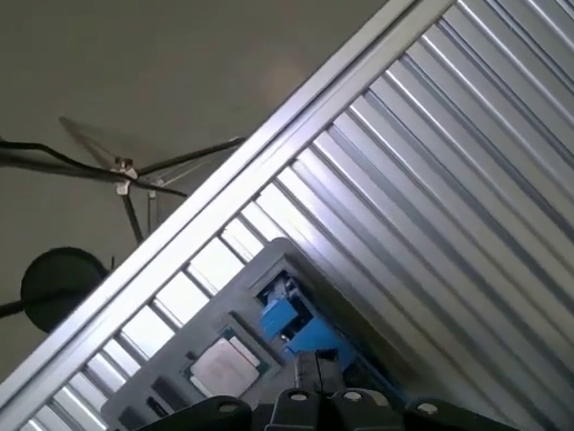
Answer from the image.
- For this image, is point (143, 319) less than 0.8 metres away from the camera?
1. No
2. Yes
- 2
- Find the distance between the blue bracket located at (283, 317) and the camera.
1. 0.582 metres
2. 0.192 metres
3. 0.278 metres
4. 0.402 metres
- 2
- Could you estimate how far point (70, 13) is from the camera?
1. 2.143 metres
2. 0.650 metres
3. 1.180 metres
4. 3.891 metres
- 3
